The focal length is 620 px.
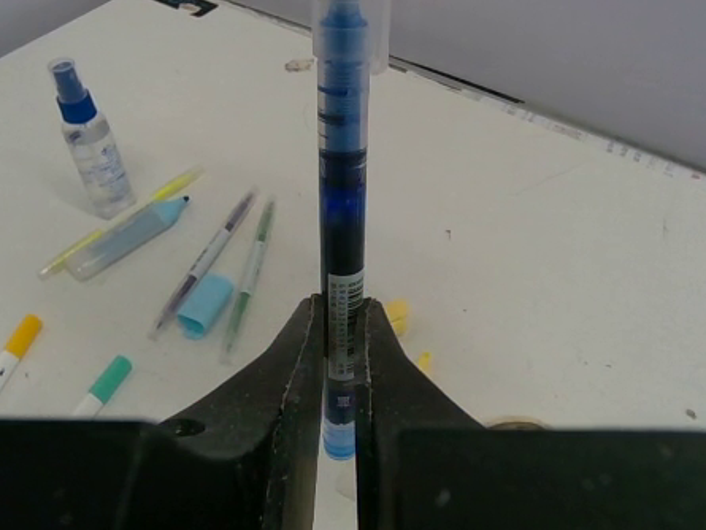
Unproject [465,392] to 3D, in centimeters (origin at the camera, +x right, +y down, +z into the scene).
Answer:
(7.2, 8.1, 39.6)

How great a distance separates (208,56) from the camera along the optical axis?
2.113 ft

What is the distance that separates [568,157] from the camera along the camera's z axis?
1.777ft

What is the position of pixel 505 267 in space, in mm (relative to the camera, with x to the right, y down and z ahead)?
(114, 2, 462)

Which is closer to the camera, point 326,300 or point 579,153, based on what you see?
point 326,300

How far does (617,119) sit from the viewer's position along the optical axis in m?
0.577

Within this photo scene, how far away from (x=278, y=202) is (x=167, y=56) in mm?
254

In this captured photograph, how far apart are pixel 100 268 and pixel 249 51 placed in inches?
12.05

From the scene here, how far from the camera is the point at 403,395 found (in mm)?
90

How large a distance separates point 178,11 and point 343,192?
67.0 cm

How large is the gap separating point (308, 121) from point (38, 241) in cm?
24.9

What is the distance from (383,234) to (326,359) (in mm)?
346

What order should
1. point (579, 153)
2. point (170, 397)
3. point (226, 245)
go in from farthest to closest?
point (579, 153) > point (226, 245) > point (170, 397)

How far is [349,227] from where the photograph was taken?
12.8cm

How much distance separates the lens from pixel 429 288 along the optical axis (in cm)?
45.0

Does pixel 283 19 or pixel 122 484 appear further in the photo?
pixel 283 19

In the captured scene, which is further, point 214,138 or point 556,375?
point 214,138

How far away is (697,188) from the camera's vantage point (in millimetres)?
519

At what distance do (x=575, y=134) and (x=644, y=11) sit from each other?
0.391ft

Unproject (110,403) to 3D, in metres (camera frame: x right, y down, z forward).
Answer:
(-0.151, 0.086, 0.392)

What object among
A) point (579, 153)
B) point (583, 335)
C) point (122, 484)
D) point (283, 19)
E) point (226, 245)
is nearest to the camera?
point (122, 484)

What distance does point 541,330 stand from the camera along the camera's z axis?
426mm

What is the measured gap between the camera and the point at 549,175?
0.528 metres
